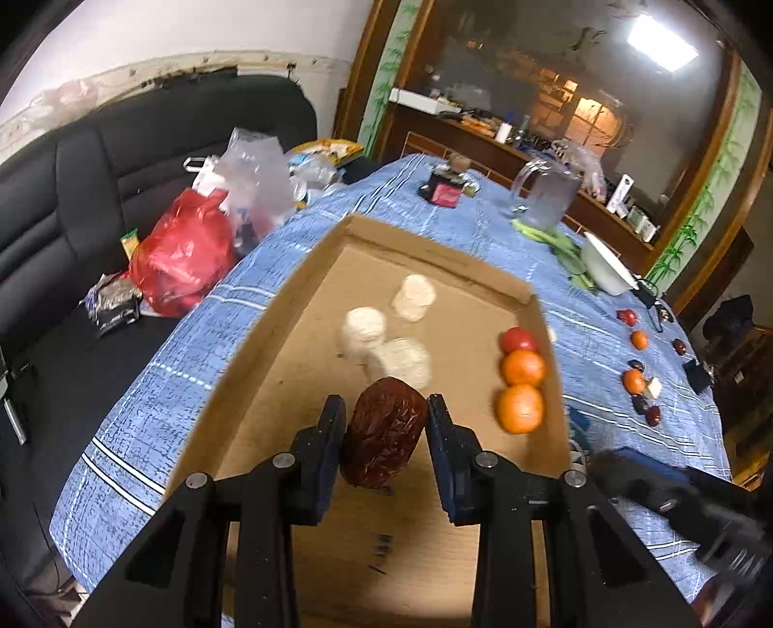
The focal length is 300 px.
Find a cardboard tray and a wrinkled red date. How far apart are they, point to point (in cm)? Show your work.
Cardboard tray: pixel (299, 338), depth ≈ 20.0 cm
Wrinkled red date: pixel (384, 432), depth ≈ 10.1 cm
Gap in the image plane ≈ 6.6 cm
Depth gap = 20.0 - 10.1 = 9.9 cm
Distance = √(gap in the image plane² + depth gap²) = √(6.6² + 9.9²) = 11.9 cm
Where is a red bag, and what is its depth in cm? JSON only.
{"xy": [183, 251], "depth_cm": 45.6}
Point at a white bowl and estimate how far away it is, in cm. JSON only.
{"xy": [606, 265], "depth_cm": 40.1}
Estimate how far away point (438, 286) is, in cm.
28.6
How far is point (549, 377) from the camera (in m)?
0.21
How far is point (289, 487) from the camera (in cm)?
7.0
